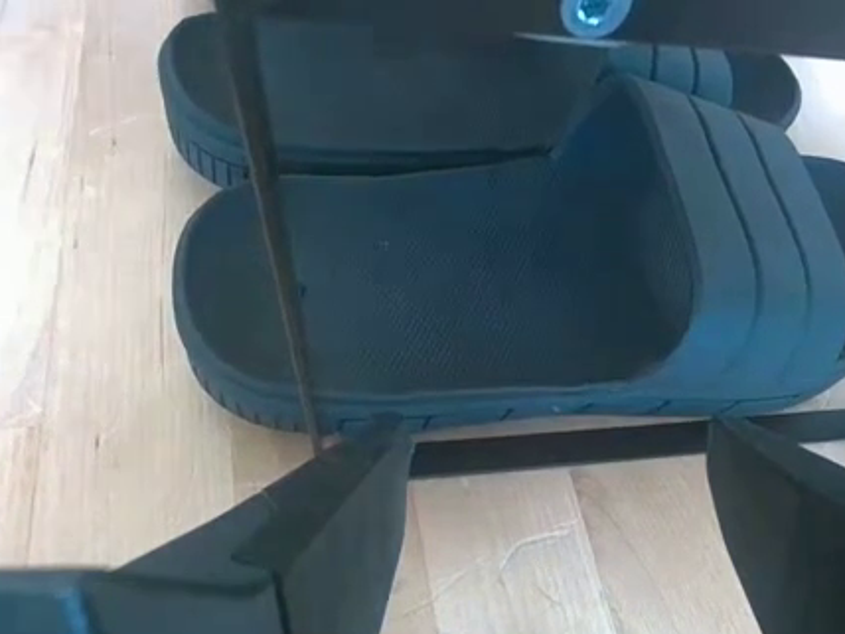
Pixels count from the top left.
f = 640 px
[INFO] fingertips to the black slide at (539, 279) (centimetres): 10.1
